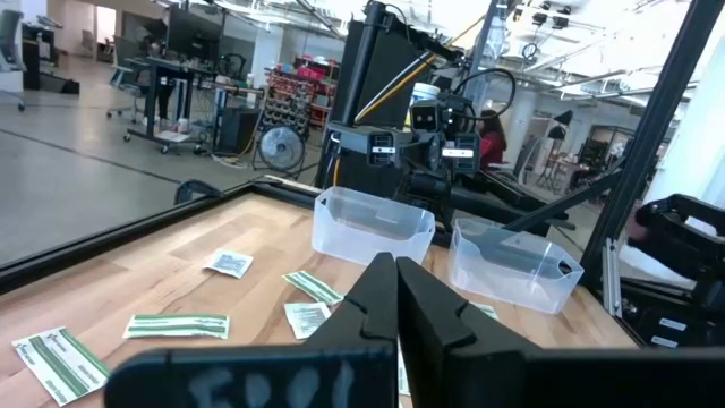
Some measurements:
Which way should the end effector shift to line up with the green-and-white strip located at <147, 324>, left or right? Left.
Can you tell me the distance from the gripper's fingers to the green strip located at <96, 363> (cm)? 27.2 centimetres.
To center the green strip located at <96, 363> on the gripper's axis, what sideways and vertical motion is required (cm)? 20.5 centimetres to the left, then 14.0 centimetres down.
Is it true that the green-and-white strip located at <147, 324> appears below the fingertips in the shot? Yes.
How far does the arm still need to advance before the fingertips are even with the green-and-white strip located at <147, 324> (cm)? 15.6 centimetres.
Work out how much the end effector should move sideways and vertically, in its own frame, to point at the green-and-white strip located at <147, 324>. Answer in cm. 19.3 centimetres to the left, then 14.1 centimetres down.
